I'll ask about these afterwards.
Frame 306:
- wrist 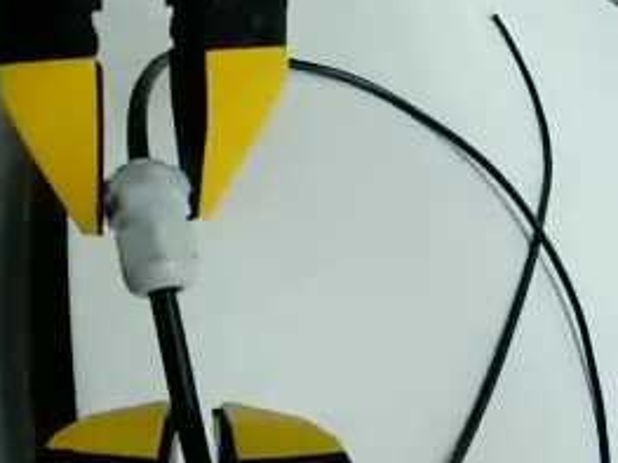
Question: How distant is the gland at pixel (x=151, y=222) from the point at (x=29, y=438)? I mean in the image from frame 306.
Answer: 5.2 inches

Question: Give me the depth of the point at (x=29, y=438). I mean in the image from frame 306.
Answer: 6.5 inches

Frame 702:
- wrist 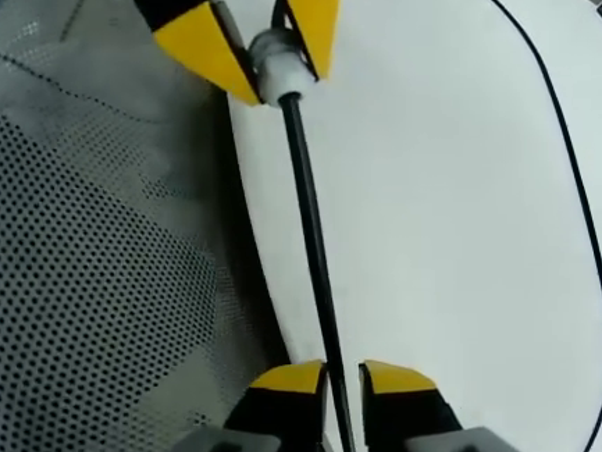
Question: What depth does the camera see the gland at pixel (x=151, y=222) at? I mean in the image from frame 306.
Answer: 4.1 inches

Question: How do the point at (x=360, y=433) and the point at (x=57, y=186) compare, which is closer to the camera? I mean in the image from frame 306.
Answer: The point at (x=57, y=186)

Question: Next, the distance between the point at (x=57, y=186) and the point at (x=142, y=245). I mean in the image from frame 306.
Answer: 0.9 inches

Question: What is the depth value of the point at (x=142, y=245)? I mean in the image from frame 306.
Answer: 4.1 inches

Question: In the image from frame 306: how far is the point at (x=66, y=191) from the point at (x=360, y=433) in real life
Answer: 6.8 inches

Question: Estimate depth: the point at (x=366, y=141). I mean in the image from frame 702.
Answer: 7.0 inches

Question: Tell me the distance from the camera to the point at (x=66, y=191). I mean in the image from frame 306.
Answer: 3.8 inches

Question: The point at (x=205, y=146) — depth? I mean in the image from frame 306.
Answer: 4.3 inches

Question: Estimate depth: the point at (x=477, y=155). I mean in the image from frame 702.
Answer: 7.1 inches

